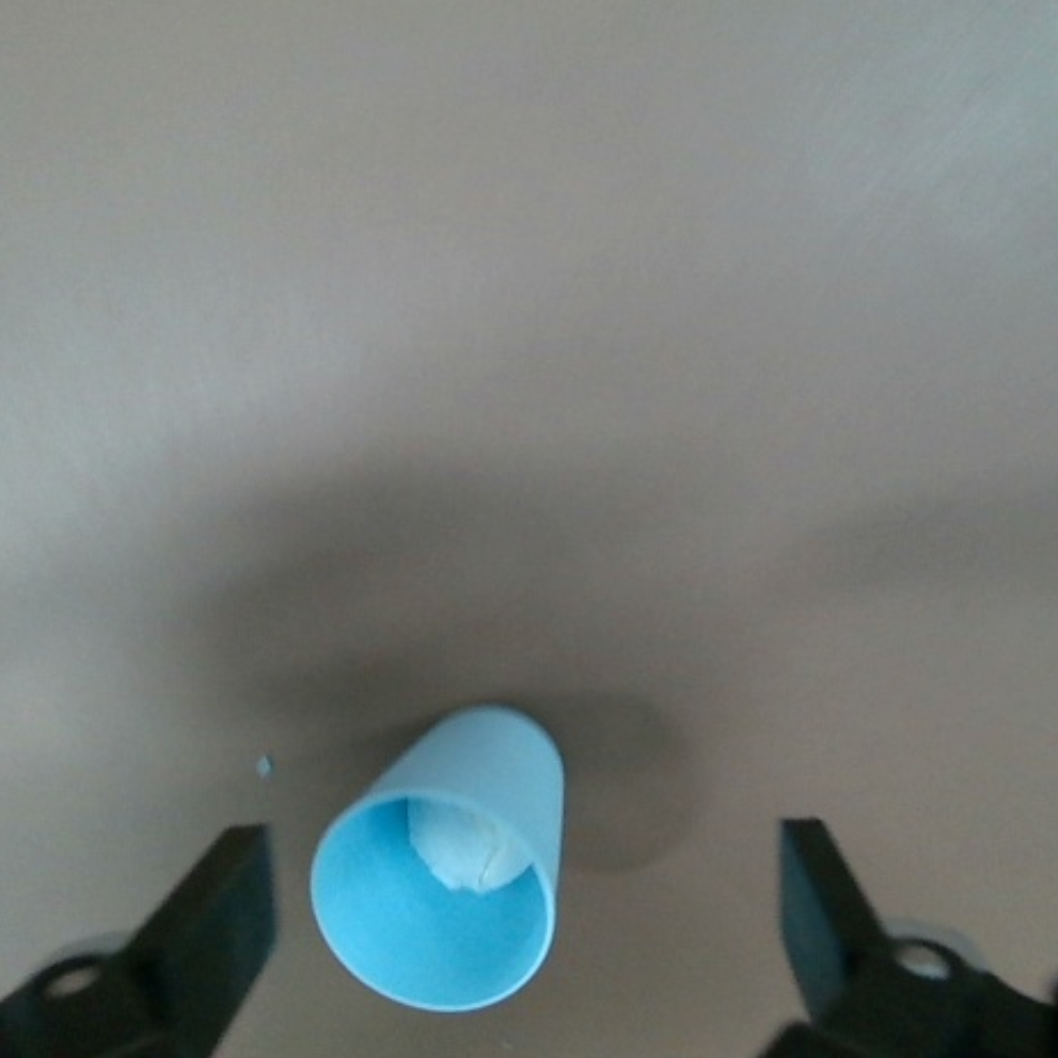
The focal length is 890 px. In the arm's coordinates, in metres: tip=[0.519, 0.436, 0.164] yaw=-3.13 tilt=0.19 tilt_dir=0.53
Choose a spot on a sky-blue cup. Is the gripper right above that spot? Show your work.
Sky-blue cup: at (433, 875)
Spot straight below the gripper: (629, 586)
Gap right in the picture ≈ -0.059 m
Gap up in the picture ≈ -0.085 m
Picture right, in the arm's axes = (cos(yaw), sin(yaw)) = (cos(-3.13), sin(-3.13)) = (-1.000, -0.012)
Picture up, in the arm's axes = (-sin(yaw), cos(yaw)) = (0.012, -1.000)
Move = gap right × picture right + gap up × picture up = -0.059 × (-1.000, -0.012) + (-0.085) × (0.012, -1.000) = (0.058, 0.086) m
Target = tip + move = (0.519, 0.436) + (0.058, 0.086) = (0.577, 0.522) m
Distance to move = √(0.058² + 0.086²) = 0.104 m
Lined up (within 0.02 m)? 0.104 ≥ 0.02, so no
